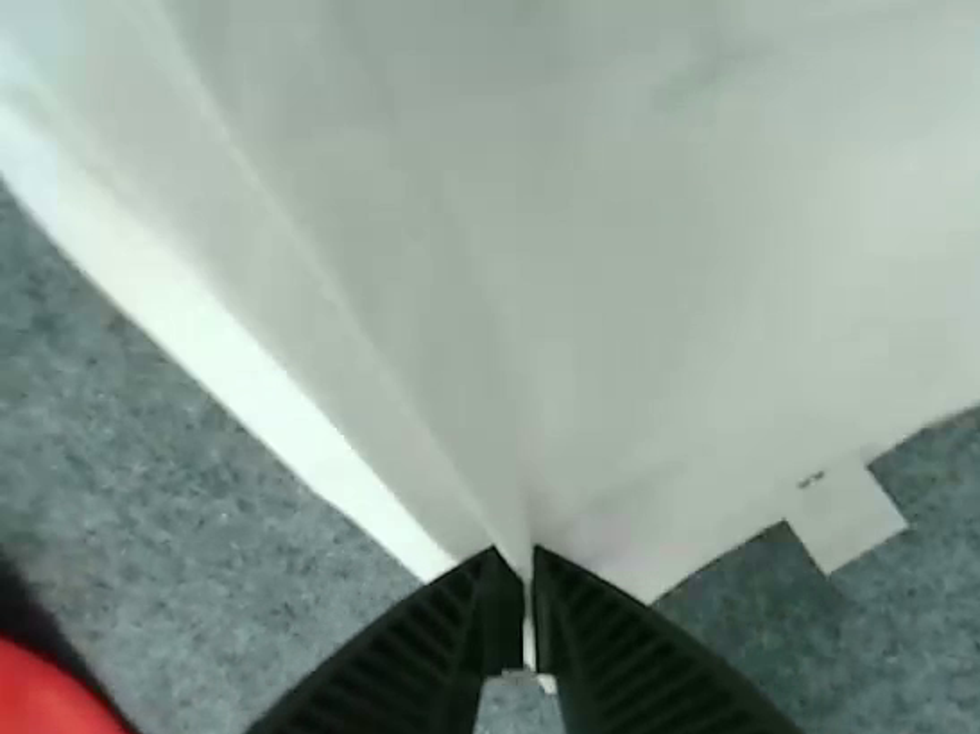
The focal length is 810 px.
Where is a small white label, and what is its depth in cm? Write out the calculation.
Pixel: (842, 512)
Edges: (800, 541), (881, 487)
Span in the image = √((881 − 800)² + (541 − 487)²) = 97 px
True span ≈ 2.1 cm
Depth = focal length × true span / span in the image = 810 × 2.1 / 97 = 17.5 cm
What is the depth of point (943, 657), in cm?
19.6
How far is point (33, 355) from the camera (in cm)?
15.3
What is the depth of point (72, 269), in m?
0.14
